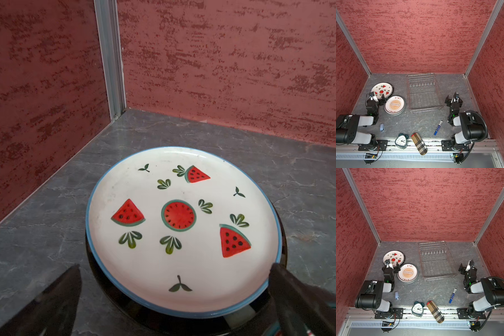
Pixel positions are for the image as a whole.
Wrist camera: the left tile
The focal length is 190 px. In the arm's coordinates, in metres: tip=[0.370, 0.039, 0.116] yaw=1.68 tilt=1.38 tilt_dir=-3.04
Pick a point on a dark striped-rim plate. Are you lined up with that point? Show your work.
Dark striped-rim plate: at (158, 324)
Spot straight below the gripper: (166, 328)
Gap right in the picture: about -0.007 m
Gap up in the picture: about 0.003 m
Picture right, in the arm's axes = (cos(yaw), sin(yaw)) = (cos(1.68), sin(1.68)) = (-0.109, 0.994)
Picture up, in the arm's axes = (-sin(yaw), cos(yaw)) = (-0.994, -0.109)
Move = gap right * picture right + gap up * picture up = -0.007 * (-0.109, 0.994) + 0.003 * (-0.994, -0.109) = (-0.002, -0.007) m
New position = tip + move = (0.370, 0.039) + (-0.002, -0.007) = (0.368, 0.032) m
Distance to move = sqrt((-0.002)^2 + (-0.007)^2) = 0.007 m
Lined up (within 0.02 m)? 0.007 < 0.02, so yes
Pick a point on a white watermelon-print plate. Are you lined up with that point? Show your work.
White watermelon-print plate: at (181, 186)
Spot straight below the gripper: (166, 328)
Gap right in the picture: about 0.015 m
Gap up in the picture: about 0.141 m
Picture right, in the arm's axes = (cos(yaw), sin(yaw)) = (cos(1.68), sin(1.68)) = (-0.109, 0.994)
Picture up, in the arm's axes = (-sin(yaw), cos(yaw)) = (-0.994, -0.109)
Move = gap right * picture right + gap up * picture up = 0.015 * (-0.109, 0.994) + 0.141 * (-0.994, -0.109) = (-0.142, 0.000) m
New position = tip + move = (0.370, 0.039) + (-0.142, 0.000) = (0.228, 0.039) m
Distance to move = sqrt((-0.142)^2 + 0.000^2) = 0.142 m
Lined up (within 0.02 m)? 0.142 >= 0.02, so no
